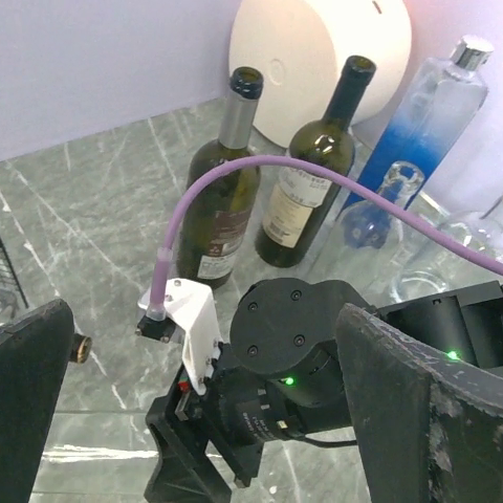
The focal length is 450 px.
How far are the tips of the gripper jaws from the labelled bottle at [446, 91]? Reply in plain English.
Distance from the fingertips to the labelled bottle at [446, 91]: 44.3 centimetres.

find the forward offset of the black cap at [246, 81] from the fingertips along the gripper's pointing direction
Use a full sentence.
To be level with the black cap at [246, 81], the gripper must still advance 26.7 centimetres.

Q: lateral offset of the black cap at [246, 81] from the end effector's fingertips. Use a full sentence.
The off-center distance of the black cap at [246, 81] from the gripper centerline is 2.4 centimetres to the right.

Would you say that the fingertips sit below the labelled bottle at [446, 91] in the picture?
Yes.

